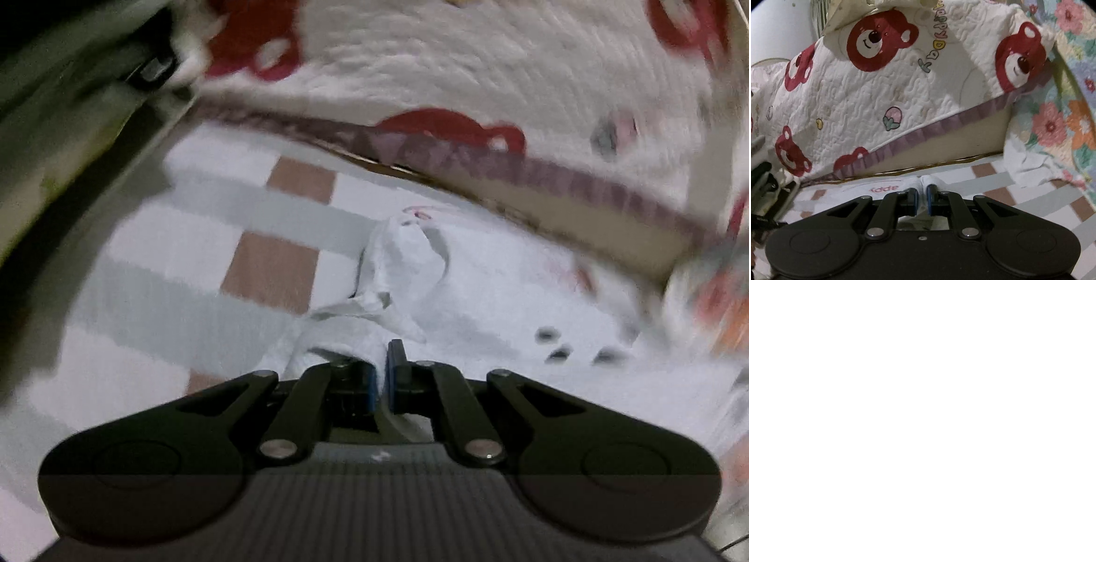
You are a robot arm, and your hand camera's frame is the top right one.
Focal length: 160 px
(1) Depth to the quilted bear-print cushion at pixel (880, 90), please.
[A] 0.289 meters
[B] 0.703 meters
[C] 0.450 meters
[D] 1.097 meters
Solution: [C] 0.450 meters
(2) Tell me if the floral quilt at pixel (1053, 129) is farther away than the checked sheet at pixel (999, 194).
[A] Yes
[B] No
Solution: [A] Yes
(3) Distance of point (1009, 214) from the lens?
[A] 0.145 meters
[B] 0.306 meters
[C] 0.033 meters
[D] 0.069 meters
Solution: [D] 0.069 meters
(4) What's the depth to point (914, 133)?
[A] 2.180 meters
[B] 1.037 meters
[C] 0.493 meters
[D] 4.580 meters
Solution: [C] 0.493 meters
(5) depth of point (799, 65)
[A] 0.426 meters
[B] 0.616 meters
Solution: [A] 0.426 meters
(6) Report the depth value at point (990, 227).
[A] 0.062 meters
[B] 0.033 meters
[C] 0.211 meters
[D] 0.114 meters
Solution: [A] 0.062 meters
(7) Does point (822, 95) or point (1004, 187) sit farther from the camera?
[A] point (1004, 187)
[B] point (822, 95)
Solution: [B] point (822, 95)
